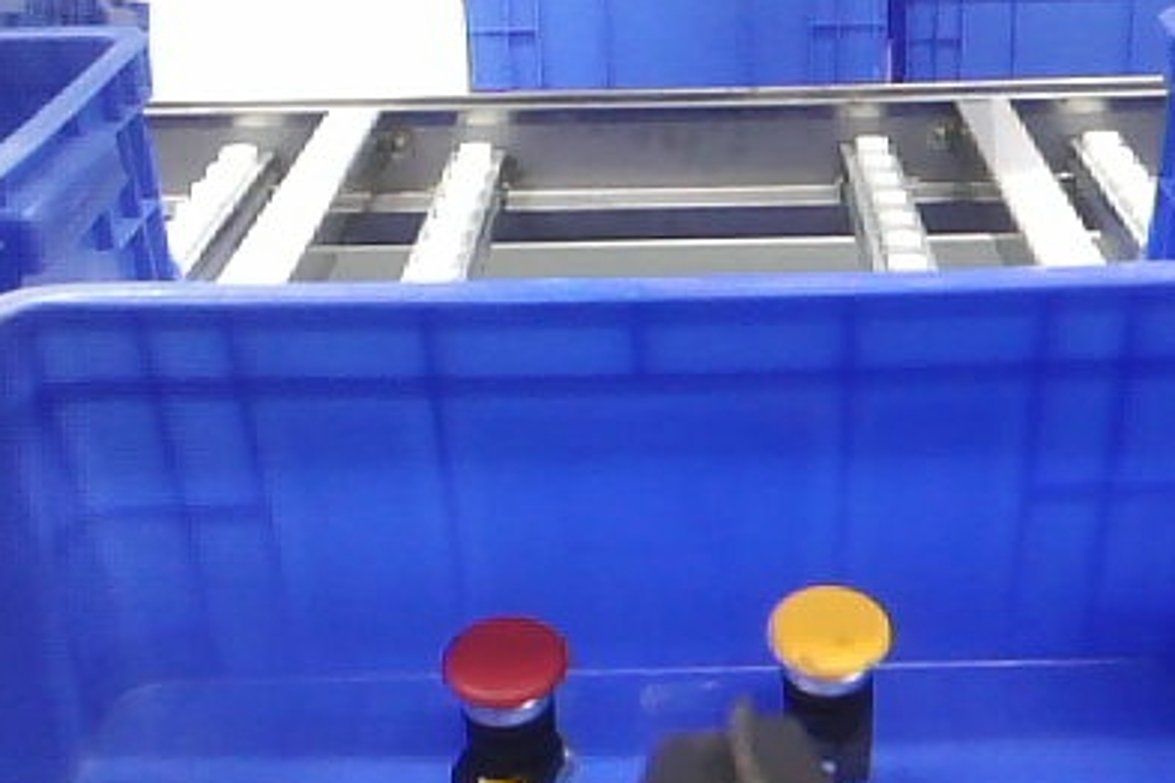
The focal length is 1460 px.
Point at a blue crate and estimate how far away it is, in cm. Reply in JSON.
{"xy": [695, 13], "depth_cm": 136.7}
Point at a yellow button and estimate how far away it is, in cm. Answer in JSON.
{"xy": [826, 626], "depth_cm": 44.8}
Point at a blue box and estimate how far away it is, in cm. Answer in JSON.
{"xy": [1041, 19], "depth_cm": 164.5}
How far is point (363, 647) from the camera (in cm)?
53.2
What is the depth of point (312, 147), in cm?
101.1
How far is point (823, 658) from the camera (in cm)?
43.7
